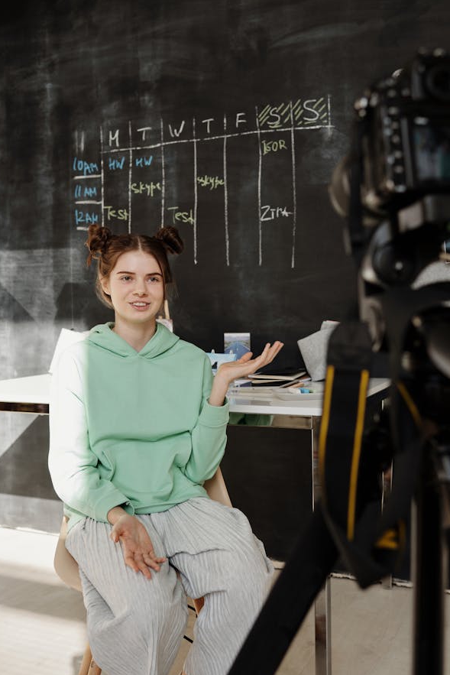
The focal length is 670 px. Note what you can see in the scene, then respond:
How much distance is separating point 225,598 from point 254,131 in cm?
182

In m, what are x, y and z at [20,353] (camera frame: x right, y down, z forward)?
(-0.97, 0.08, 3.16)

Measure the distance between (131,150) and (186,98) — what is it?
329mm

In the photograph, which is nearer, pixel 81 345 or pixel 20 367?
pixel 81 345

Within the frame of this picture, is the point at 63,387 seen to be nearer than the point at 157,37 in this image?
Yes

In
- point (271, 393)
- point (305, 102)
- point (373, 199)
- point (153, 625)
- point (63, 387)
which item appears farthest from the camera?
point (305, 102)

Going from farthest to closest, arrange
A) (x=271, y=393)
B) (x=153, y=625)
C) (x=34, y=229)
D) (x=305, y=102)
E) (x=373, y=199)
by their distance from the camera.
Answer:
(x=34, y=229), (x=305, y=102), (x=271, y=393), (x=153, y=625), (x=373, y=199)

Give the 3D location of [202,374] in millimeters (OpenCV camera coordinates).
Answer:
(-56, 94, 1682)

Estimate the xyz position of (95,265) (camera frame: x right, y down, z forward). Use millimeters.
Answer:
(-584, -323, 3002)

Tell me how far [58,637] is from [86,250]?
5.35 ft

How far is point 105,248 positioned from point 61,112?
1.57m

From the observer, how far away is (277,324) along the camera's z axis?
259cm

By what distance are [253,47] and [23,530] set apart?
2354 mm

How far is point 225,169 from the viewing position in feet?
8.75

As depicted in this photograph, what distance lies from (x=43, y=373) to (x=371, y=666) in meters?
1.92

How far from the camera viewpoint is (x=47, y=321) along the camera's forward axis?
308 cm

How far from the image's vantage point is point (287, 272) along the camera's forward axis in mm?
2572

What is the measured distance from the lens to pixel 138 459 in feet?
5.12

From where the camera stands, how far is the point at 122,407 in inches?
62.9

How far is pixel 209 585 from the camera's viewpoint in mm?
1394

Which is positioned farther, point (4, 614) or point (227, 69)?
point (227, 69)

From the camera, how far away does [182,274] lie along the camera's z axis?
2.77m

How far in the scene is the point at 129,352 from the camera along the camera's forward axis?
5.50ft
